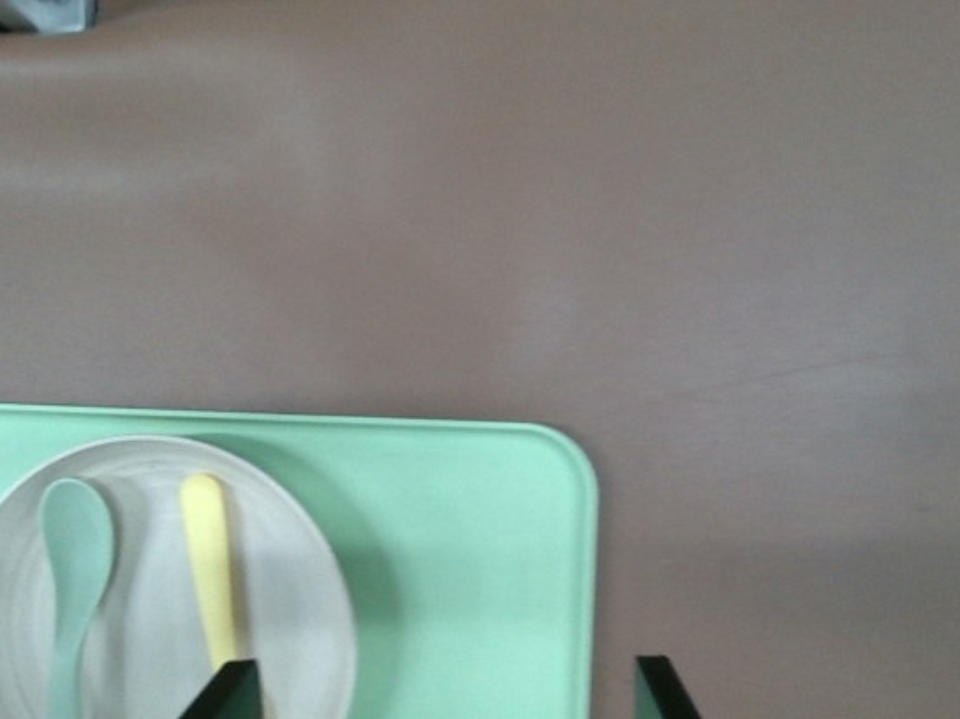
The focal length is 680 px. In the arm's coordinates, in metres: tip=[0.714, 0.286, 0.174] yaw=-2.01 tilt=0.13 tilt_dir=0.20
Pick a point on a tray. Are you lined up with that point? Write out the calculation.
Tray: at (455, 584)
Spot straight below the gripper: (496, 545)
Gap right in the image ≈ -0.020 m
Gap up in the image ≈ -0.019 m
Image right, in the arm's axes = (cos(yaw), sin(yaw)) = (cos(-2.01), sin(-2.01)) = (-0.425, -0.905)
Image up, in the arm's axes = (-sin(yaw), cos(yaw)) = (0.905, -0.425)
Move = gap right * image right + gap up * image up = -0.020 * (-0.425, -0.905) + (-0.019) * (0.905, -0.425) = (-0.009, 0.026) m
New position = tip + move = (0.714, 0.286) + (-0.009, 0.026) = (0.705, 0.312) m
Distance to move = sqrt((-0.009)^2 + 0.026^2) = 0.028 m
Lined up (within 0.02 m)? 0.028 >= 0.02, so no
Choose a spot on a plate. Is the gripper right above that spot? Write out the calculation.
Plate: at (145, 608)
Spot straight below the gripper: (496, 545)
Gap right in the image ≈ -0.178 m
Gap up in the image ≈ -0.033 m
Image right, in the arm's axes = (cos(yaw), sin(yaw)) = (cos(-2.01), sin(-2.01)) = (-0.425, -0.905)
Image up, in the arm's axes = (-sin(yaw), cos(yaw)) = (0.905, -0.425)
Move = gap right * image right + gap up * image up = -0.178 * (-0.425, -0.905) + (-0.033) * (0.905, -0.425) = (0.046, 0.175) m
New position = tip + move = (0.714, 0.286) + (0.046, 0.175) = (0.760, 0.461) m
Distance to move = sqrt(0.046^2 + 0.175^2) = 0.181 m
Lined up (within 0.02 m)? 0.181 >= 0.02, so no
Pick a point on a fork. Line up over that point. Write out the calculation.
Fork: at (210, 548)
Spot straight below the gripper: (496, 545)
Gap right in the image ≈ -0.140 m
Gap up in the image ≈ -0.001 m
Image right, in the arm's axes = (cos(yaw), sin(yaw)) = (cos(-2.01), sin(-2.01)) = (-0.425, -0.905)
Image up, in the arm's axes = (-sin(yaw), cos(yaw)) = (0.905, -0.425)
Move = gap right * image right + gap up * image up = -0.140 * (-0.425, -0.905) + (-0.001) * (0.905, -0.425) = (0.059, 0.127) m
New position = tip + move = (0.714, 0.286) + (0.059, 0.127) = (0.773, 0.413) m
Distance to move = sqrt(0.059^2 + 0.127^2) = 0.140 m
Lined up already (within 0.02 m)? 0.140 >= 0.02, so no
